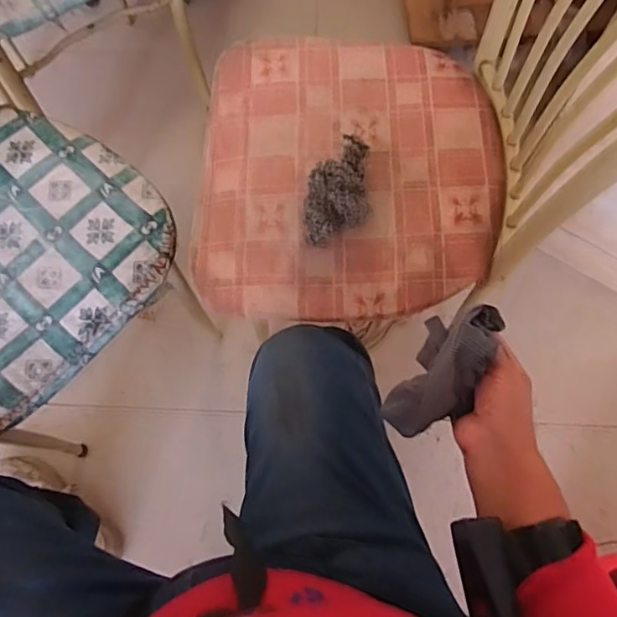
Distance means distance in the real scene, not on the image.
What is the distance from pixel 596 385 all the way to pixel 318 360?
2.402 ft

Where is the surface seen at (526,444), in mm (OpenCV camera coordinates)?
(170, 106, 429)

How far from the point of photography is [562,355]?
1.083 m

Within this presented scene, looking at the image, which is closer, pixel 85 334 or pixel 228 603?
pixel 228 603

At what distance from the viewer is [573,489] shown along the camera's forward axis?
0.968m

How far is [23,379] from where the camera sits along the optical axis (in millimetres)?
597

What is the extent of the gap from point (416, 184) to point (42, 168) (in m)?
0.455

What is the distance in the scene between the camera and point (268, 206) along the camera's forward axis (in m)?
0.641

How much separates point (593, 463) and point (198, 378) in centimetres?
71.9

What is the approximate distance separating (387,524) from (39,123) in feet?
2.070

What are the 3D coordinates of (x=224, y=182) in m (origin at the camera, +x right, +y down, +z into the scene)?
(-0.101, -0.152, 0.661)

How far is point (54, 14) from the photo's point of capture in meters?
0.780

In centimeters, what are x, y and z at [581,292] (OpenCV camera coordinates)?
(52.9, -3.2, 106.5)

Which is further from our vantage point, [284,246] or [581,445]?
[581,445]

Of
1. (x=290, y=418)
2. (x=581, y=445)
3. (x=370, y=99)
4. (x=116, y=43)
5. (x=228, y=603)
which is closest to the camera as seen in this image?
(x=228, y=603)

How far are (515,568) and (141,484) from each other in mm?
734

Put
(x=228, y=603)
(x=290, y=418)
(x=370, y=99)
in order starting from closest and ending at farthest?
1. (x=228, y=603)
2. (x=290, y=418)
3. (x=370, y=99)

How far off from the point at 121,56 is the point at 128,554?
108.2cm

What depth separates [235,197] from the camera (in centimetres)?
65.2

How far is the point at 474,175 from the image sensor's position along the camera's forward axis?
64.9cm

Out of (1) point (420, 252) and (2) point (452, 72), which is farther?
(2) point (452, 72)

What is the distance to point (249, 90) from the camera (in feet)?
2.298

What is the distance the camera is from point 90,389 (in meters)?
1.032
